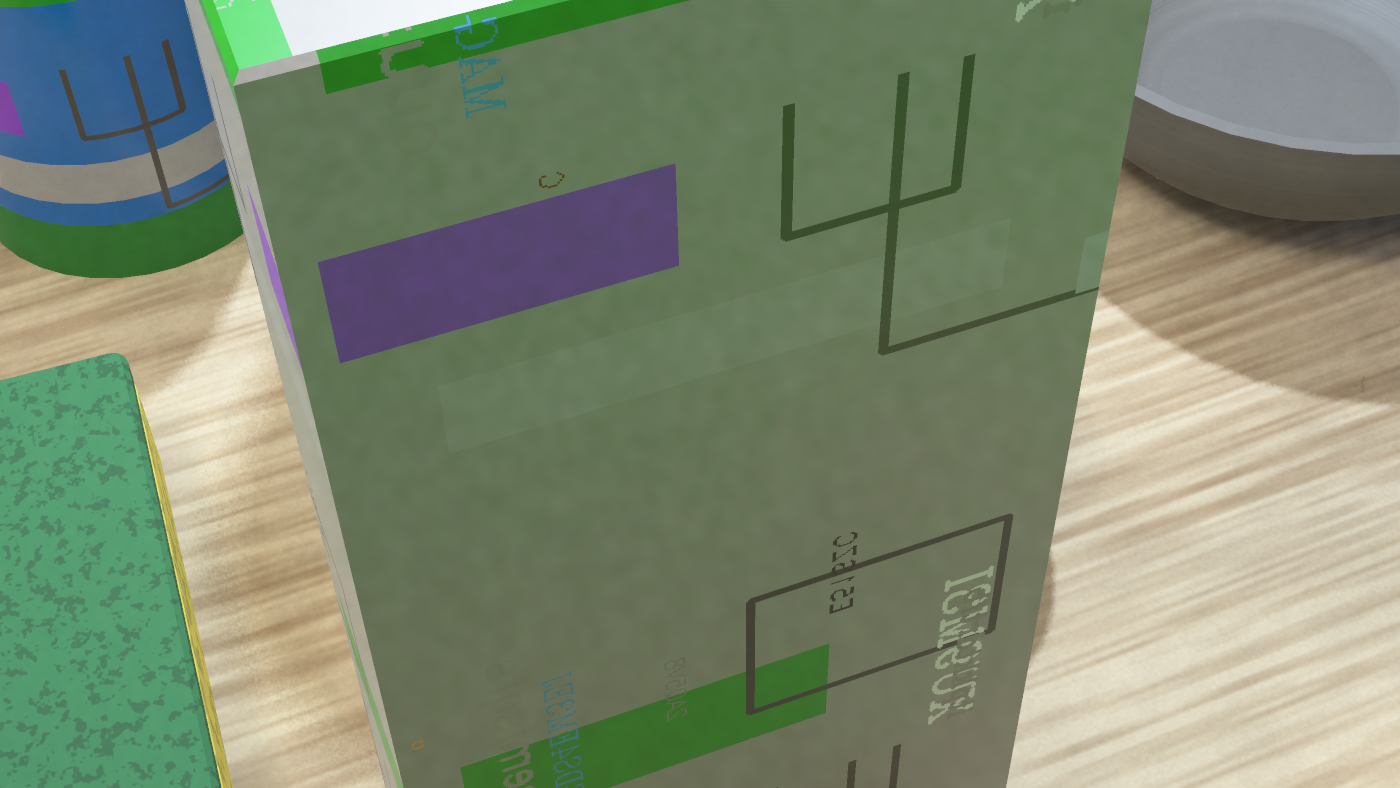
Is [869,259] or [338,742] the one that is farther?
[338,742]

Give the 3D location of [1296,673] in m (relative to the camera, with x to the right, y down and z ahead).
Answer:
(0.102, 0.048, 0.361)

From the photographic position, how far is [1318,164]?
382 millimetres

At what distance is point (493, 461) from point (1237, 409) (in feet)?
0.730

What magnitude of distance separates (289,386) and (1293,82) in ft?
0.951

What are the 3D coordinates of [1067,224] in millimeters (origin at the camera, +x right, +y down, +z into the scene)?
(39, -18, 221)

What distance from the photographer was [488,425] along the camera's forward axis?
0.210 m

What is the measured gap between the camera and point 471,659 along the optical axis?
0.781 ft

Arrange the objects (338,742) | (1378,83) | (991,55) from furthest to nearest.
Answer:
(1378,83), (338,742), (991,55)

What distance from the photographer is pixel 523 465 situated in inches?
8.52

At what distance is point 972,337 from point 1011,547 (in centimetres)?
4.4

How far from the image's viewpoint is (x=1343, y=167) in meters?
0.381

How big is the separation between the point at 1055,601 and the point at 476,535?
17.4cm

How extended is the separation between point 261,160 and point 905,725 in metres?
0.145

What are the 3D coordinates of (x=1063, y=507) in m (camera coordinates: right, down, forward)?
(0.067, 0.021, 0.385)

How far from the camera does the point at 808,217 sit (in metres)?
0.205

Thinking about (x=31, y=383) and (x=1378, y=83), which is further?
(x=1378, y=83)

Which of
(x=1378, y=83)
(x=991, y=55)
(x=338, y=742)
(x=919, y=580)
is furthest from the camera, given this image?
(x=1378, y=83)

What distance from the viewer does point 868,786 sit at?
296 mm

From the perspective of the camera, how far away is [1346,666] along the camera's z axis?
362 mm

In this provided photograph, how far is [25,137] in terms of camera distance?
0.399 meters

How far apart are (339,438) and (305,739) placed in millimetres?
165

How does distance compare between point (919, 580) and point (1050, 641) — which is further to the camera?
point (1050, 641)
